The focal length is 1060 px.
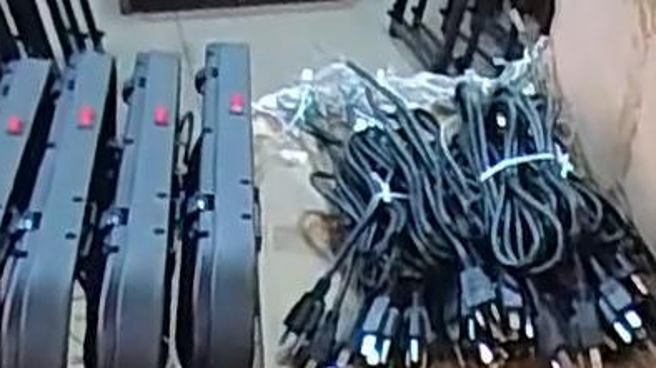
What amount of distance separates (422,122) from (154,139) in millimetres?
277

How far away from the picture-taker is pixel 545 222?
2.801 ft

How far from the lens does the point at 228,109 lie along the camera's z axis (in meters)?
0.94

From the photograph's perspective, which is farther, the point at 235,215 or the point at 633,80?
the point at 633,80

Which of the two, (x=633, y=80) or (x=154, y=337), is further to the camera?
(x=633, y=80)

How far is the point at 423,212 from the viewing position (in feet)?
2.99

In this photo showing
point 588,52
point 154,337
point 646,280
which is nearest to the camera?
point 154,337

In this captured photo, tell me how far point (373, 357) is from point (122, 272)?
7.95 inches

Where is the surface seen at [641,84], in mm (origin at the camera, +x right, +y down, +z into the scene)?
(276, -87, 913)

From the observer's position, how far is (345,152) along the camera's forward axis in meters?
1.09

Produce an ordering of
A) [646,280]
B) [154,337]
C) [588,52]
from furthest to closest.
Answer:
[588,52] > [646,280] > [154,337]

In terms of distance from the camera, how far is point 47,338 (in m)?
0.74

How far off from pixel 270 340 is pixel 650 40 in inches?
16.02

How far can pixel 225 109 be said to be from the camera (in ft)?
3.12

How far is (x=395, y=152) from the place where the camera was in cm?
101.7

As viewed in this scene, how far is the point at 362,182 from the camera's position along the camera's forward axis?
1014 mm

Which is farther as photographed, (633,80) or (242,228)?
(633,80)

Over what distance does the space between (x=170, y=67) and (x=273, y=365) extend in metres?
0.32

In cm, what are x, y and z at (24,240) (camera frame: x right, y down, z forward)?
(-21.7, 4.0, 78.1)

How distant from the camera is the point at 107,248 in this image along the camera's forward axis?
0.78 metres

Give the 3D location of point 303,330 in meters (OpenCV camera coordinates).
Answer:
(-0.019, 0.118, 0.865)

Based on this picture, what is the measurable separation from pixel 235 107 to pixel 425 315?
0.25m

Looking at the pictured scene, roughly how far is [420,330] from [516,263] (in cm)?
9.2
